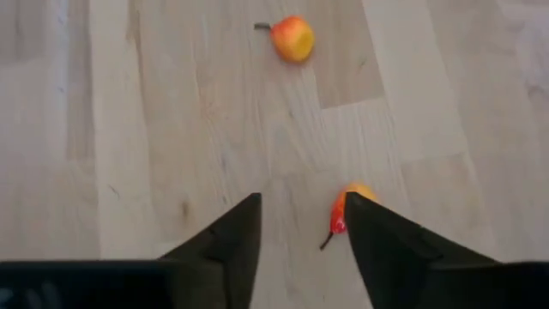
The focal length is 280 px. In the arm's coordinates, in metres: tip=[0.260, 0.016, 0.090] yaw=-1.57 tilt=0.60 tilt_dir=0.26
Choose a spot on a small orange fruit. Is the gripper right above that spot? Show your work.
Small orange fruit: pixel (292, 34)
Where the gripper would land: (312, 208)
Offset right in the image ~ -0.009 m
Offset up in the image ~ 0.120 m
Image right, in the arm's axes = (cos(yaw), sin(yaw)) = (cos(-1.57), sin(-1.57)) = (0.001, -1.000)
Image up, in the arm's axes = (-sin(yaw), cos(yaw)) = (1.000, 0.001)
Move = offset right * image right + offset up * image up = -0.009 * (0.001, -1.000) + 0.120 * (1.000, 0.001) = (0.120, 0.009) m
Goal = tip + move = (0.260, 0.016) + (0.120, 0.009) = (0.380, 0.025) m
Length of the move = sqrt(0.120**2 + 0.009**2) = 0.120 m
Lined up (within 0.02 m)? 0.120 >= 0.02, so no
